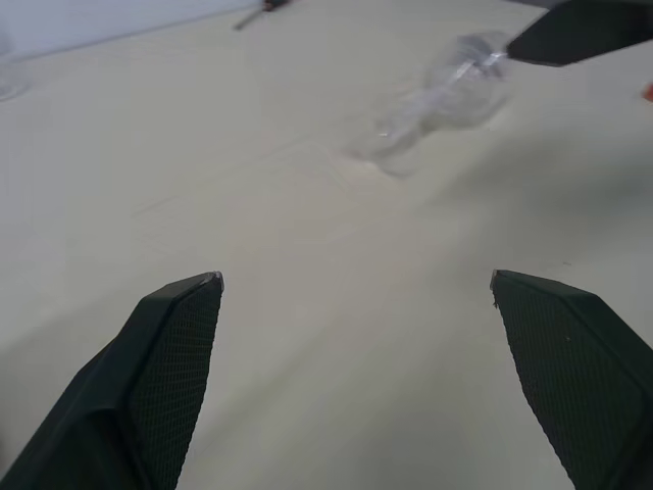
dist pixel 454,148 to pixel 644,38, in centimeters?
It comes to 16.0 centimeters.
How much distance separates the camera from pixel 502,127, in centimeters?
Approximately 35.9 centimeters.
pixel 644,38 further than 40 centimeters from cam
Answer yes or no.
no
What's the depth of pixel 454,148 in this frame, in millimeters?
I'd estimate 336 millimeters.
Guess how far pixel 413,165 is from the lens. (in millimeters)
Close to 321 millimeters.
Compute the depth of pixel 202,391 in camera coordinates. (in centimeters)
The depth is 8.4 centimeters.
